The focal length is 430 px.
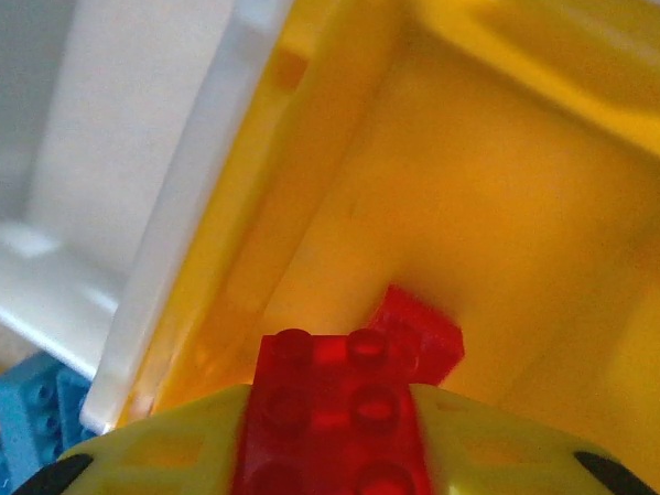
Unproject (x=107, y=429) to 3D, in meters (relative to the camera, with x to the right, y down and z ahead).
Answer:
(-0.060, 0.049, 0.114)

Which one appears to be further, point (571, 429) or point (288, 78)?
point (571, 429)

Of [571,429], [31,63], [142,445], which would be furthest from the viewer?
[31,63]

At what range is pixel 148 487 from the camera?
5.8 cm

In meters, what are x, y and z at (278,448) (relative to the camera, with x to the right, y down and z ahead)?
(-0.009, 0.033, 0.070)

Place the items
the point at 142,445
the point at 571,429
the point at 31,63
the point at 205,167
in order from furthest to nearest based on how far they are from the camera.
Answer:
the point at 31,63, the point at 571,429, the point at 205,167, the point at 142,445

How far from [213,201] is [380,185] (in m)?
0.081

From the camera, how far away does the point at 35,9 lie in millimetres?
153

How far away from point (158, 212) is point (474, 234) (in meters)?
0.108

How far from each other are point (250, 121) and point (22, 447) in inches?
8.31

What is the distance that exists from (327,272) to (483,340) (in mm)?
64

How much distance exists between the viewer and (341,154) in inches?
5.94

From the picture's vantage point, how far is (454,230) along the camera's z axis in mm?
156

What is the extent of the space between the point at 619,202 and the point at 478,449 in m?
0.111

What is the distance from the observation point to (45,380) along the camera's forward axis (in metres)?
0.200

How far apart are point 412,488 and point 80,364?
0.142m

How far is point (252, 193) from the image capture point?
0.090 meters

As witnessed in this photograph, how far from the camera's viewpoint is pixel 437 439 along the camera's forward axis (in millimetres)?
67

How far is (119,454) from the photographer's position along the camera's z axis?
6.3 cm

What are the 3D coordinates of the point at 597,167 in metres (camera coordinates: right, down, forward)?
(0.087, -0.026, 0.140)

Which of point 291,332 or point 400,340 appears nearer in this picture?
point 291,332

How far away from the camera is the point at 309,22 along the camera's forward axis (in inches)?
3.06

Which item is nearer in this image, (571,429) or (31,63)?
(571,429)
